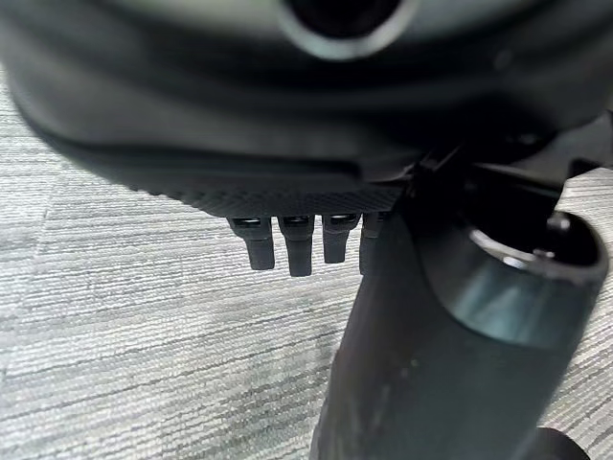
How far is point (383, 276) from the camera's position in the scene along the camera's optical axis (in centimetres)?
6.7

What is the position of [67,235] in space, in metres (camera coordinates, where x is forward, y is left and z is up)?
(0.274, 0.237, 0.006)

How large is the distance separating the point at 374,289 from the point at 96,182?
37.7 cm

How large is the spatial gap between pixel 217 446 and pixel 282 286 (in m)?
0.132

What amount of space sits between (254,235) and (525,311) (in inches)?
4.61

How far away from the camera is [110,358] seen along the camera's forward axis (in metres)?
0.210

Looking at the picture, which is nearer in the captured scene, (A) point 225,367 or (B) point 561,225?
(B) point 561,225

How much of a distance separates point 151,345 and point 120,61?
238mm

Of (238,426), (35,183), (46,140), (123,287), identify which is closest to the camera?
(46,140)

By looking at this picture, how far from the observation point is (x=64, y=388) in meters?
0.192

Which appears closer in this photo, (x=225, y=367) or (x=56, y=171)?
(x=225, y=367)

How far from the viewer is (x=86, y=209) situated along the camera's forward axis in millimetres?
299

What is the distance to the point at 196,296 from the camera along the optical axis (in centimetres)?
25.7

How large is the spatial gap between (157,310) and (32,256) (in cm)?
12.4

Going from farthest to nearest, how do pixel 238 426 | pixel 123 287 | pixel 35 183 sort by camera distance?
pixel 35 183
pixel 123 287
pixel 238 426

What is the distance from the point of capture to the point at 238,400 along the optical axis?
0.209m

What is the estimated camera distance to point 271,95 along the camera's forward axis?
41 mm

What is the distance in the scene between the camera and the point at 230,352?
230 mm

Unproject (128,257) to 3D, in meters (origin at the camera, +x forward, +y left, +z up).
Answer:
(0.271, 0.177, -0.014)

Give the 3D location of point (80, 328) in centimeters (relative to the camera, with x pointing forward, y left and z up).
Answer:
(22.1, 18.1, -6.5)

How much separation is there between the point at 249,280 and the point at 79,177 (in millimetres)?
237

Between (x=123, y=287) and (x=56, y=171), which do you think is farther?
(x=56, y=171)

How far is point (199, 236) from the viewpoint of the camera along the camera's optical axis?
0.996 feet
